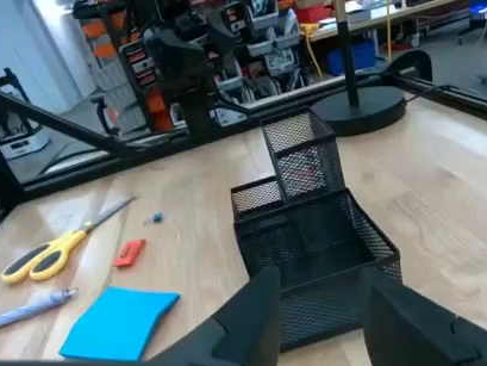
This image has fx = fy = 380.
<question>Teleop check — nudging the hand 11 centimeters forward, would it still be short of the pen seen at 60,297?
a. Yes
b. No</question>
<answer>a</answer>
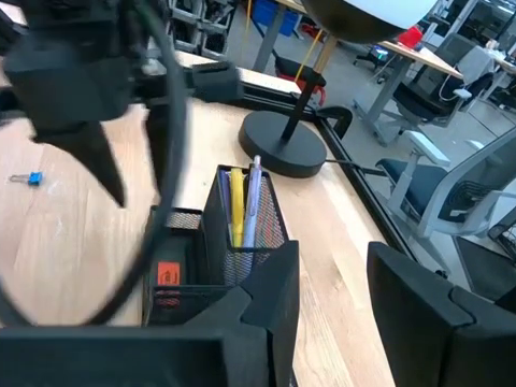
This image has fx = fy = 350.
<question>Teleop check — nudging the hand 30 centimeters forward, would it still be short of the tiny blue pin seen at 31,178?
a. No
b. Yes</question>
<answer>a</answer>
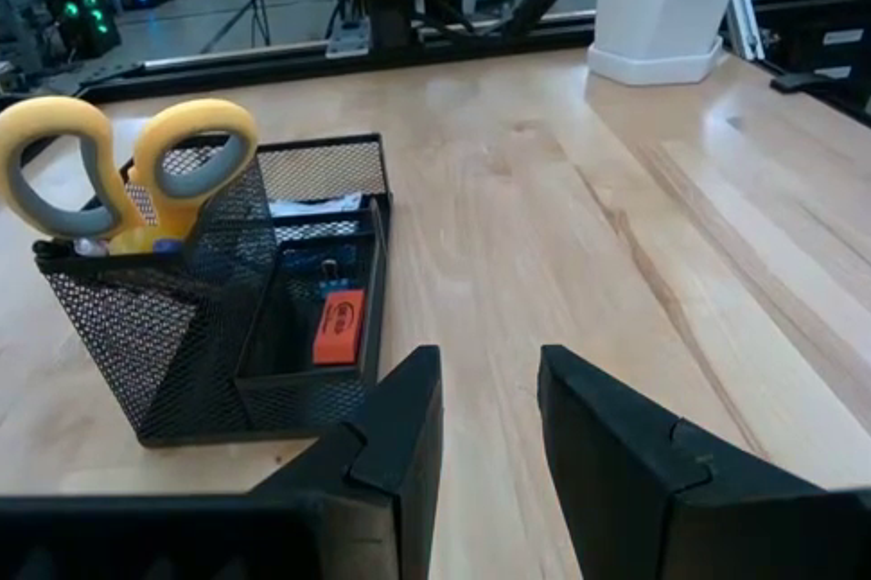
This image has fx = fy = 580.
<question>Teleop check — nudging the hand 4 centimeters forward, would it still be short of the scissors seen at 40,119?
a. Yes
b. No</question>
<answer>a</answer>
